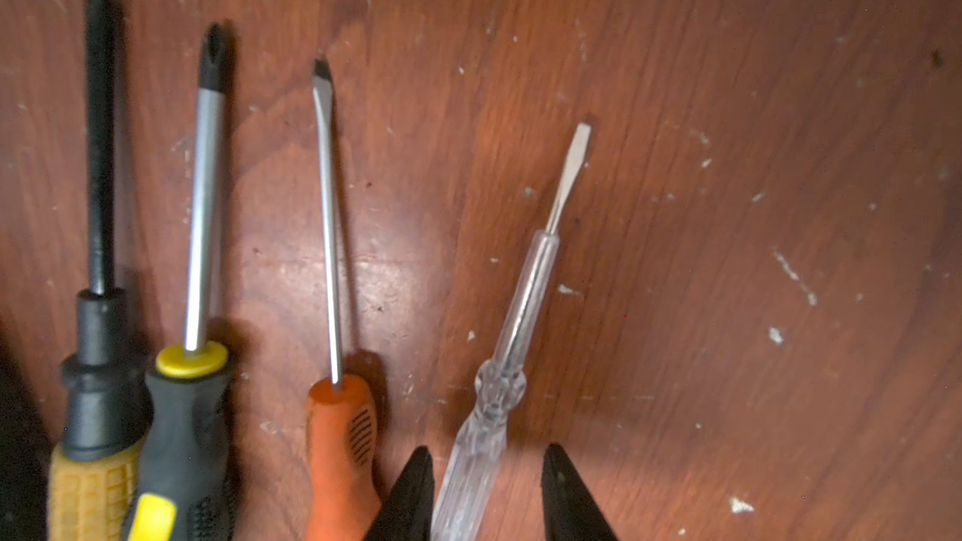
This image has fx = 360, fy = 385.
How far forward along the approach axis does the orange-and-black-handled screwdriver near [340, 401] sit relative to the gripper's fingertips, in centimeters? 0.5 centimeters
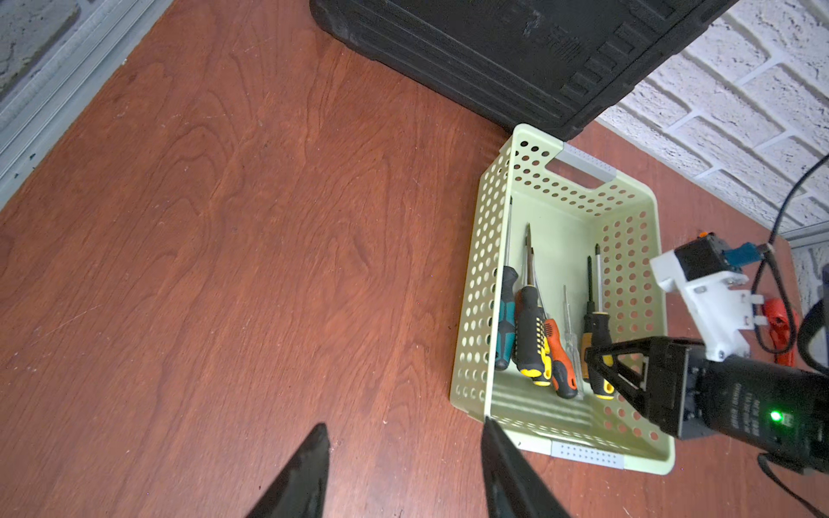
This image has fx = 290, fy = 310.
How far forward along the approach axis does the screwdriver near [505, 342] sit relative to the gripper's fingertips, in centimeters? 17.3 centimeters
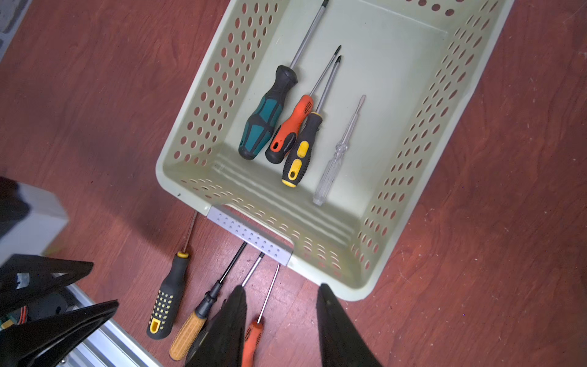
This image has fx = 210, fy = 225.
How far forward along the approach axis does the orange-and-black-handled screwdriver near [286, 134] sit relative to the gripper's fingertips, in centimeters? 17.0 centimeters
